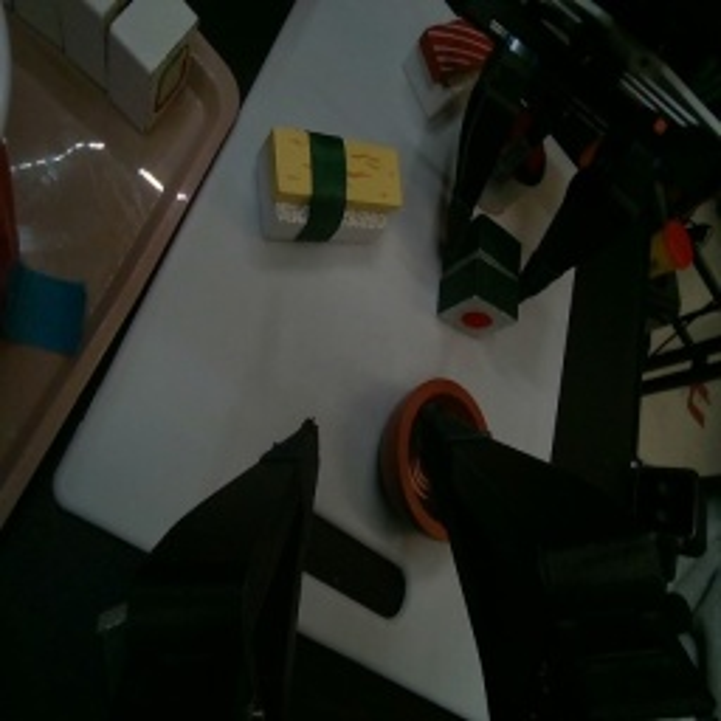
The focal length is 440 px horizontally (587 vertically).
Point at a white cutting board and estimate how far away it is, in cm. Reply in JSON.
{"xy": [237, 336], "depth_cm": 23.0}
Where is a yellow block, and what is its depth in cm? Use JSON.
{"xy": [373, 173], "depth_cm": 24.6}
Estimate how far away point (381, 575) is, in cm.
24.8
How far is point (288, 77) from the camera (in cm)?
26.9
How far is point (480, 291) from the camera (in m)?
0.271
